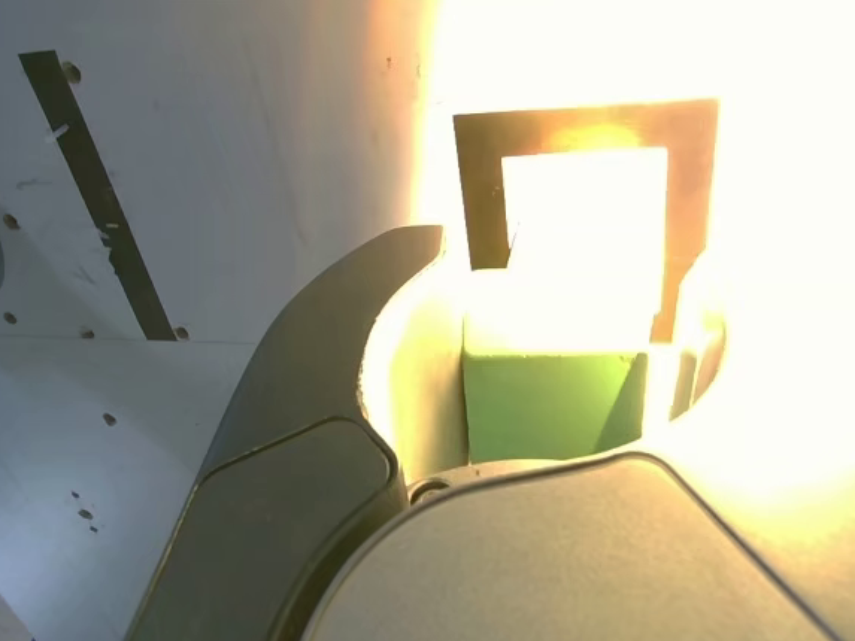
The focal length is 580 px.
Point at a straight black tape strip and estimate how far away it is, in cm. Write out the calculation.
Position in the image: (42, 66)
Opposite edges: (36, 52), (159, 339)
Size in pixels = √((159 - 36)² + (339 - 52)²) = 312 px
Actual size ≈ 14.9 cm
Depth = focal length × actual size / size in pixels = 580 × 14.9 / 312 = 27.7 cm
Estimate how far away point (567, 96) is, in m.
0.213
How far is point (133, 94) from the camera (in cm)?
25.1
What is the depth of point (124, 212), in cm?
28.3
